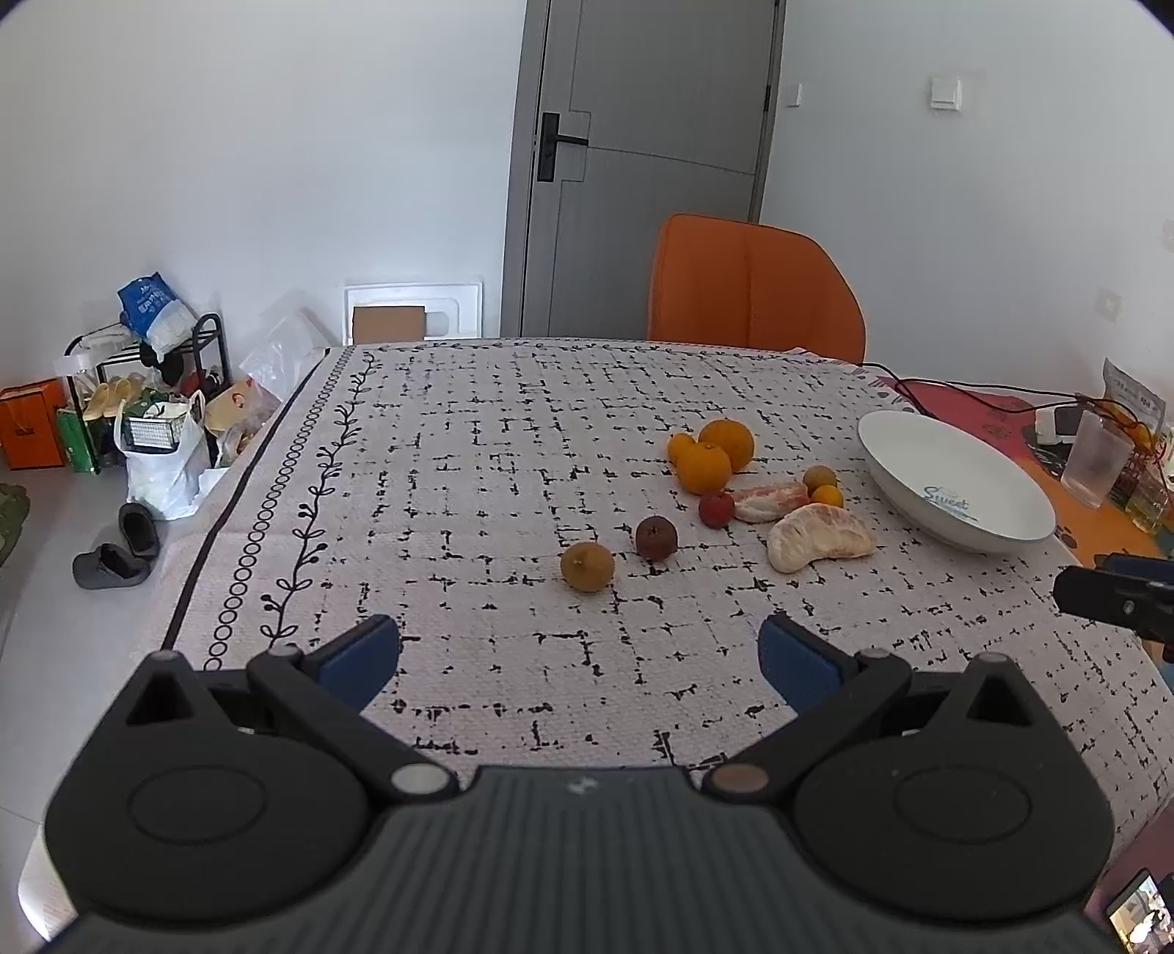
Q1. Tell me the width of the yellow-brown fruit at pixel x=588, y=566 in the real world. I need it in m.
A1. 0.029 m

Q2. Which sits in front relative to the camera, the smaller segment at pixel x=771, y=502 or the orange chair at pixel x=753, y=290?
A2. the smaller segment

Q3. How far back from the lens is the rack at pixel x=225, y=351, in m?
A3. 1.590 m

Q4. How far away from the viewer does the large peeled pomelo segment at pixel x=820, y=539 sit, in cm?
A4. 32.5 cm

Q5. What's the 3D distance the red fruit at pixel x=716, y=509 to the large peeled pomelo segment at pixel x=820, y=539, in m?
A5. 0.071 m

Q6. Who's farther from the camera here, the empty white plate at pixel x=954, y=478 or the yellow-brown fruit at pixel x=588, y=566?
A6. the empty white plate

